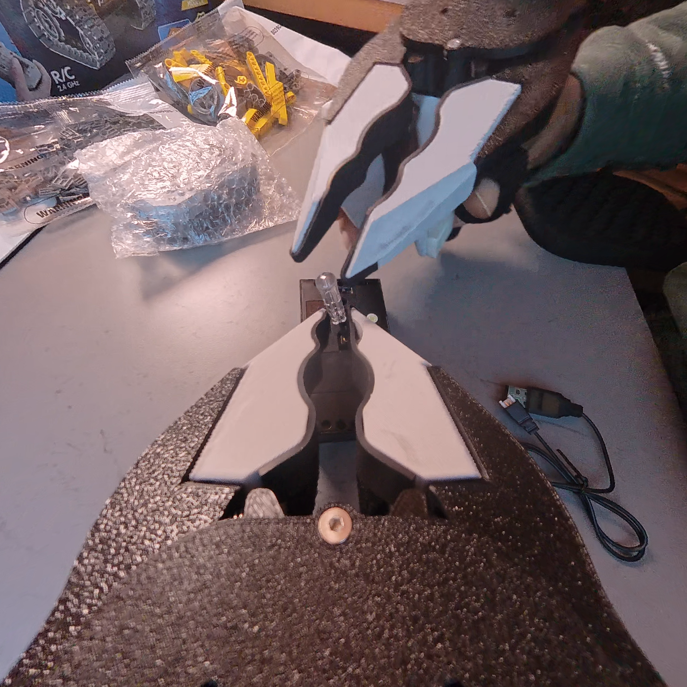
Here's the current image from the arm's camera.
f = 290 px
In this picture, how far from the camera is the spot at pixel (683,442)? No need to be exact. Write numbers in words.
Nineteen centimetres.
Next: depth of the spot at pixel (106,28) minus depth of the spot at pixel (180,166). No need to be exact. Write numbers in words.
Ten centimetres.
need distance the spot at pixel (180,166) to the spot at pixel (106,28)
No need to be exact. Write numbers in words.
Twenty-eight centimetres.
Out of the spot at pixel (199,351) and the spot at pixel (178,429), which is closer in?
The spot at pixel (178,429).
